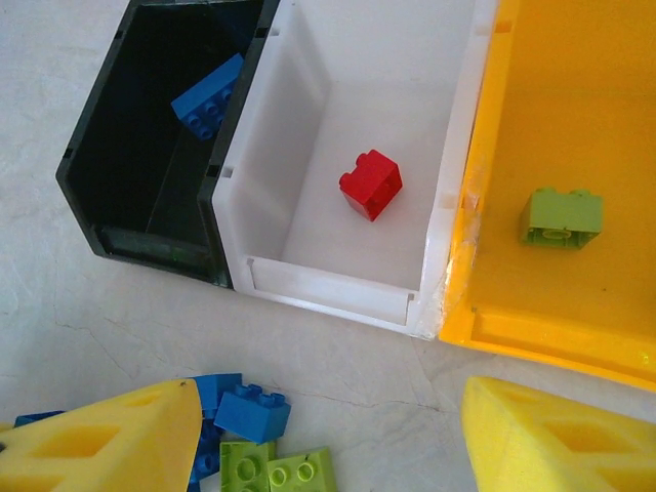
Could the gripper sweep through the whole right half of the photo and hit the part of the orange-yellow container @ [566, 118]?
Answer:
Yes
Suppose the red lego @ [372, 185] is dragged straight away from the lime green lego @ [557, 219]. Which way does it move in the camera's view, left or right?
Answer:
Left
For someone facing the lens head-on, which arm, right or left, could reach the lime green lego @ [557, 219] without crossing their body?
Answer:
Left
